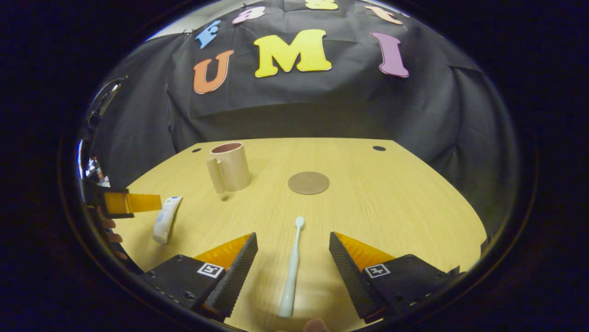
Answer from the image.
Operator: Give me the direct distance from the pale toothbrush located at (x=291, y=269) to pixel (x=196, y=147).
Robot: 34.5 in
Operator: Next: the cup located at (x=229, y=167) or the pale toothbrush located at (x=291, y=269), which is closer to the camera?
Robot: the pale toothbrush
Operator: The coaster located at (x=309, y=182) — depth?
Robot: 12.9 in
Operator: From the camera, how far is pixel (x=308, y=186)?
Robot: 12.1 in
